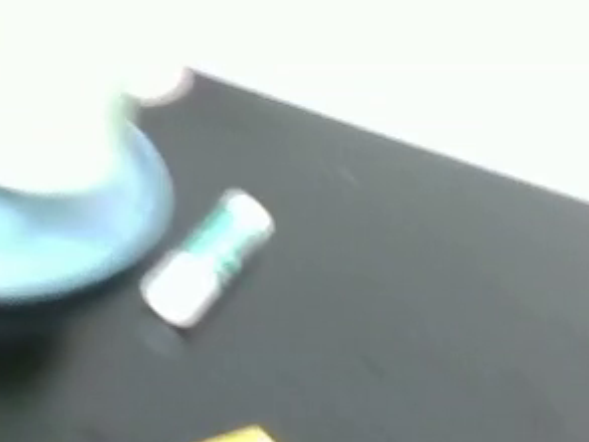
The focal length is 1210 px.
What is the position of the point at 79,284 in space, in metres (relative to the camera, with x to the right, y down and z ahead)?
(-0.095, 0.028, 0.532)

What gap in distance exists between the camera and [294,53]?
2.456 ft

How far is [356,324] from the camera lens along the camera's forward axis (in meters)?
0.577

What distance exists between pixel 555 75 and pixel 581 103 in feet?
0.083

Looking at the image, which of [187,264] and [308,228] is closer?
[187,264]

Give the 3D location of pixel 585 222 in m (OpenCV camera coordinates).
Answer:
(0.174, 0.001, 0.730)

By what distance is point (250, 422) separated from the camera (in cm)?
50.0

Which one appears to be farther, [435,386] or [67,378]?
[435,386]

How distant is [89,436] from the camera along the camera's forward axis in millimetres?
464

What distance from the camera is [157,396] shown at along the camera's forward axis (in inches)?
19.45

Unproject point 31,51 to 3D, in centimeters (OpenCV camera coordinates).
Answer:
(-9.9, -6.4, 45.6)

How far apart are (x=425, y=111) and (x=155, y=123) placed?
18.4 cm

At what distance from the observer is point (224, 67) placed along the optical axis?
75.9 cm

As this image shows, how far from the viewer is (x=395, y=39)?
73.7 cm

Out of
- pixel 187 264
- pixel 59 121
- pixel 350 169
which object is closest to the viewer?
pixel 59 121

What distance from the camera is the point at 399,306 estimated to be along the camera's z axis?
0.600 meters

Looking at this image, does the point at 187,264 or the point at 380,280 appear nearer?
the point at 187,264

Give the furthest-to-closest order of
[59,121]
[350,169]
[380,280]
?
1. [350,169]
2. [380,280]
3. [59,121]

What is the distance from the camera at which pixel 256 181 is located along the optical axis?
652 millimetres

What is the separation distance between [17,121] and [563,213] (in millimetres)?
376

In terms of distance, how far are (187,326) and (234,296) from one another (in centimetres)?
3.6

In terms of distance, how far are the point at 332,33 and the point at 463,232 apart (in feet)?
0.503

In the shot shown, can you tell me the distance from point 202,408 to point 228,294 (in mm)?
78
